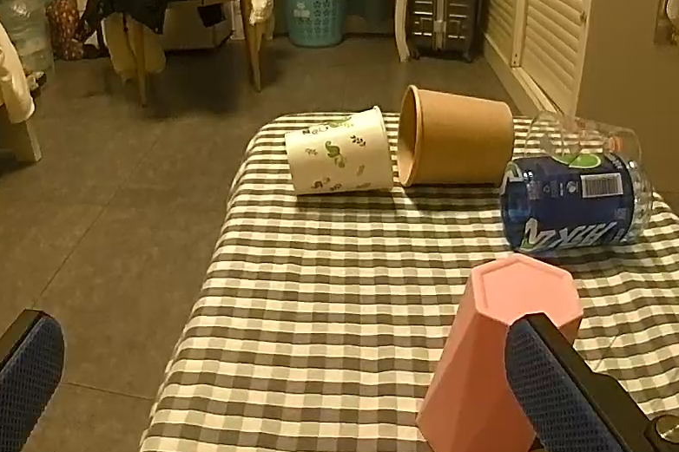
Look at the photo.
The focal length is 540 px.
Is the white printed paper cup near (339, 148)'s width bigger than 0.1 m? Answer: No
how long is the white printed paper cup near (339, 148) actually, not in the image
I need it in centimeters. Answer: About 8.4 cm
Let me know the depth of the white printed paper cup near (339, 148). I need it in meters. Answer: About 0.427 m
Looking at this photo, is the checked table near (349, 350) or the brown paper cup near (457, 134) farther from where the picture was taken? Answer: The brown paper cup
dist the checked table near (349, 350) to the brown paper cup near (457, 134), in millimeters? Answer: About 207 mm
